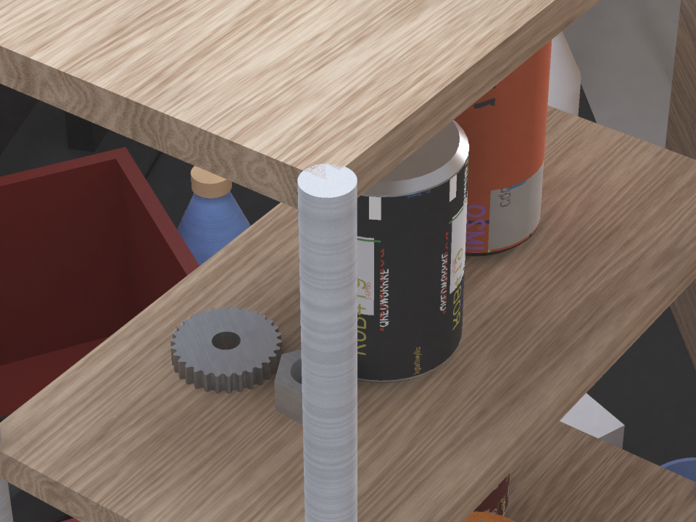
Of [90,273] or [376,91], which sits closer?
[376,91]

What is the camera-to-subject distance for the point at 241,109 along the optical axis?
71.7 centimetres

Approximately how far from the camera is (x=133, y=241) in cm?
157.4

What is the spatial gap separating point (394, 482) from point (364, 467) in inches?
0.63

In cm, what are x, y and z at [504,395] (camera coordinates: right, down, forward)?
(6.9, 6.0, 92.3)

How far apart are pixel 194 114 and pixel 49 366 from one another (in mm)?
941

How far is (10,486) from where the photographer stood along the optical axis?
1.51 meters

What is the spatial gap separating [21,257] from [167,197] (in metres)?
0.26

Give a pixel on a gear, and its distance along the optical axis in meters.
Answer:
(228, 365), 0.924 meters

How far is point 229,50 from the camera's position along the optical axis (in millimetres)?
748

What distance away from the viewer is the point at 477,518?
42.22 inches

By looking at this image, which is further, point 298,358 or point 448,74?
point 298,358

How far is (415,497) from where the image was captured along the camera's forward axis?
0.87 metres

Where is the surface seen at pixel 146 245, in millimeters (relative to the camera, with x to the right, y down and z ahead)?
(-149, -12, 1538)

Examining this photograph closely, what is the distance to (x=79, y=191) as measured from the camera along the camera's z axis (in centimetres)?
156.5

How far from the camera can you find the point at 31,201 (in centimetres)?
155.3

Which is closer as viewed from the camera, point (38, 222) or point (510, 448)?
point (510, 448)

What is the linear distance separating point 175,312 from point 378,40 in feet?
0.85
